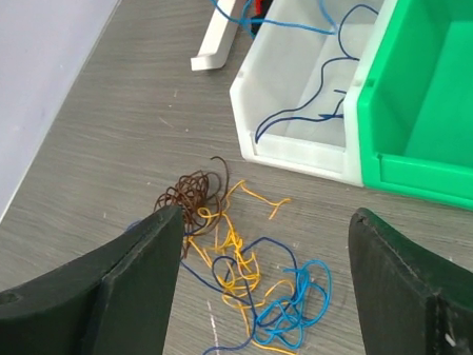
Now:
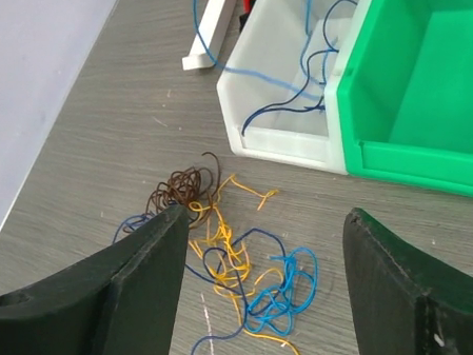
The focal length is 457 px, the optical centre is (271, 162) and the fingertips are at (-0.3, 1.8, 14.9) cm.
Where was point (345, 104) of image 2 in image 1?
[364, 116]
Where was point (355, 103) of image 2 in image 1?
[375, 115]
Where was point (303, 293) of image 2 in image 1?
[315, 306]
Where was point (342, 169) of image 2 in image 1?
[358, 181]
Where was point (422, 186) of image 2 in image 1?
[441, 202]
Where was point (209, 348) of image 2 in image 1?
out of view
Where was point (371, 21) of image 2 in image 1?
[393, 31]
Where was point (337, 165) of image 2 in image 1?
[353, 177]
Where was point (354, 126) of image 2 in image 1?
[373, 139]
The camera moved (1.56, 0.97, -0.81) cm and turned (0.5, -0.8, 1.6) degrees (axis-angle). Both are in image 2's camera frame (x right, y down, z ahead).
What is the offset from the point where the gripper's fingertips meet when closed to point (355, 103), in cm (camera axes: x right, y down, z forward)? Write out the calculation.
In image 1: (375, 115)
Lens distortion: small
Without the rotation = (375, 115) rotated by (-0.5, 0.8, -1.6) degrees = (380, 116)
Parallax in x = 380 - 355 = 25 px
Pixels from centre = 380 - 271 = 109 px
Depth = (focal length × move right - pixels from centre × move ahead) / parallax = (457 × 1.56 - 109 × (-0.81)) / 25 = (712.92 - (-88.29)) / 25 = 801.21 / 25 = 32.0 cm
Right of the camera = (x - centre x) × depth / focal length = (355 - 271) × 32.0 / 457 = 5.9 cm
Down from the camera = (y - centre y) × depth / focal length = (103 - 162) × 32.0 / 457 = -4.1 cm
From the fingertips = (right, down, depth) - fingertips = (5.9, -4.1, 32.0) - (-0.3, 1.8, 14.9) = (6.2, -5.9, 17.1) cm
Between the fingers? no
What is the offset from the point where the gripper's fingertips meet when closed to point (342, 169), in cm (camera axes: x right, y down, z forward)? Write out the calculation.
In image 1: (358, 181)
Lens distortion: small
Without the rotation = (358, 181) rotated by (-0.5, 0.8, -1.6) degrees = (365, 183)
Parallax in x = 365 - 342 = 23 px
Pixels from centre = 365 - 271 = 94 px
Depth = (focal length × move right - pixels from centre × move ahead) / parallax = (457 × 1.56 - 94 × (-0.81)) / 23 = (712.92 - (-76.14)) / 23 = 789.06 / 23 = 34.3 cm
Right of the camera = (x - centre x) × depth / focal length = (342 - 271) × 34.3 / 457 = 5.3 cm
Down from the camera = (y - centre y) × depth / focal length = (169 - 162) × 34.3 / 457 = 0.5 cm
From the fingertips = (right, down, depth) - fingertips = (5.3, 0.5, 34.3) - (-0.3, 1.8, 14.9) = (5.6, -1.3, 19.4) cm
Between the fingers? no
